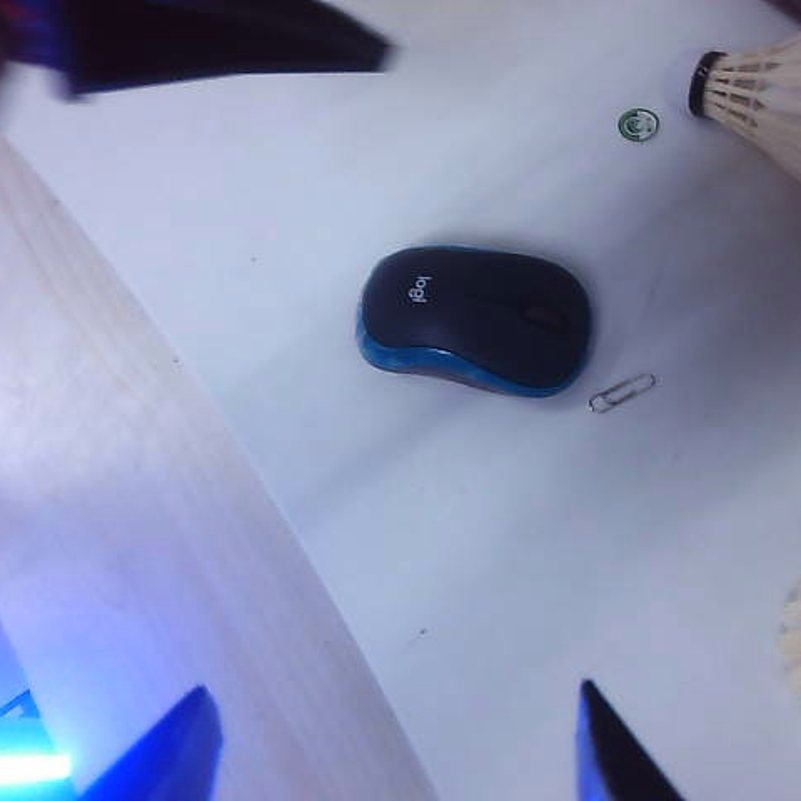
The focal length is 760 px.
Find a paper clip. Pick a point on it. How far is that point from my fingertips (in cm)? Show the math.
Where the fingertips would meet: at (402, 693), depth: about 9.6 cm
Paper clip: at (633, 387), depth: about 31.0 cm
Forward = object depth - fingertip depth = 31.0 - 9.6 = 21.4 cm
Right of the fingertips: about 7.4 cm
Down from the fingertips: about -4.1 cm
Total distance = sqrt(forward^2 + right^2 + down^2) = sqrt(21.4^2 + 7.4^2 + (-4.1)^2) = 23.0 cm
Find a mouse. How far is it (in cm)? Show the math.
Position in the image: (494, 321)
Edge pixels: (362, 296), (589, 337)
Size in pixels = sqrt((589 - 362)^2 + (337 - 296)^2) = 231 px
True size: about 9.3 cm
Distance from the camera = focal length * true size / size in pixels = 760 * 9.3 / 231 = 30.6 cm
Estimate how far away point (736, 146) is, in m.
0.339
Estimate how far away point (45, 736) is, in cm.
35.3
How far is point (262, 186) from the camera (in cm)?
36.6
